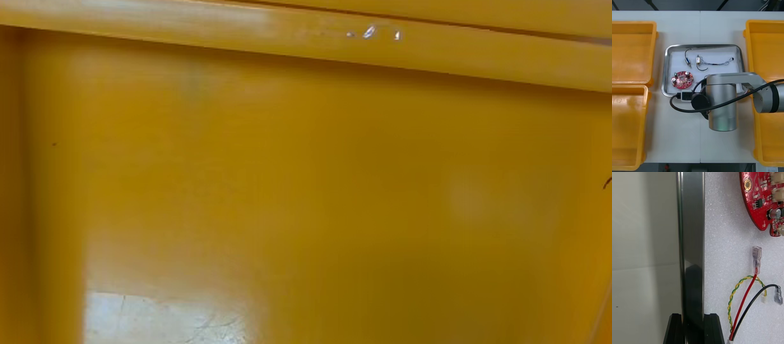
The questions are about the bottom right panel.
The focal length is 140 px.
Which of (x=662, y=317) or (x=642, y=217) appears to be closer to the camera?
(x=642, y=217)

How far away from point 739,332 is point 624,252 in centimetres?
17.2

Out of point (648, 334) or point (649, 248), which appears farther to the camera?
point (648, 334)

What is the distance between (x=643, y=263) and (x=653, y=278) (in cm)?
1.7

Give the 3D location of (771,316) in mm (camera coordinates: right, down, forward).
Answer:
(102, 80, 201)

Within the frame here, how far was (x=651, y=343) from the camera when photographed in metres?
0.151

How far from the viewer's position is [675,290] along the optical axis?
0.138 meters

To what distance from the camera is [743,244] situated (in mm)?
145

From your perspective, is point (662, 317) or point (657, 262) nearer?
point (657, 262)

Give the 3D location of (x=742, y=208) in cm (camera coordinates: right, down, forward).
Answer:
(4.2, -4.7, 13.1)

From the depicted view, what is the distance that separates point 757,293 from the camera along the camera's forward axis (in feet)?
0.572

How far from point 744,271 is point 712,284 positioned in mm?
40

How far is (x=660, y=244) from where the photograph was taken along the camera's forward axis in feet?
0.387

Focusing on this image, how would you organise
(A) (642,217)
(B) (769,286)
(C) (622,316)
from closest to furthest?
(A) (642,217) → (C) (622,316) → (B) (769,286)

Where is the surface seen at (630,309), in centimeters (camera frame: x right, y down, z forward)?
(-6.2, 4.7, 13.1)

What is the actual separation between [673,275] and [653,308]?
0.039 m

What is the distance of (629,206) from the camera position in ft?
0.331

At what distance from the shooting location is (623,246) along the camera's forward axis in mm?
110

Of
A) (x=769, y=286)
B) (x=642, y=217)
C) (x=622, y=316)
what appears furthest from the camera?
(x=769, y=286)

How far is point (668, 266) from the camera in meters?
0.127

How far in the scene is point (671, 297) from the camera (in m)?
0.139

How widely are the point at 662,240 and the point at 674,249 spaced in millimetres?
12

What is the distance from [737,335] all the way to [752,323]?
0.025 metres
